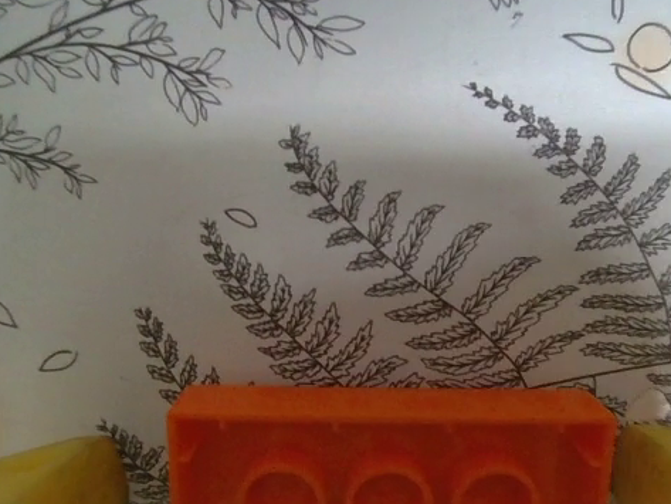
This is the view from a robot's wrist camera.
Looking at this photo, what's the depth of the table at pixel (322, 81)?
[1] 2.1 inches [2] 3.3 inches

2

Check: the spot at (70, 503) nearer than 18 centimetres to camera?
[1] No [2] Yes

2

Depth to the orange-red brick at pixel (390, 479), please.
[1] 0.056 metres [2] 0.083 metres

2

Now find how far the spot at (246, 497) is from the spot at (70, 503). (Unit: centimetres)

2.4 centimetres

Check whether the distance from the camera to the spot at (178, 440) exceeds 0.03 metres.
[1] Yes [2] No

1

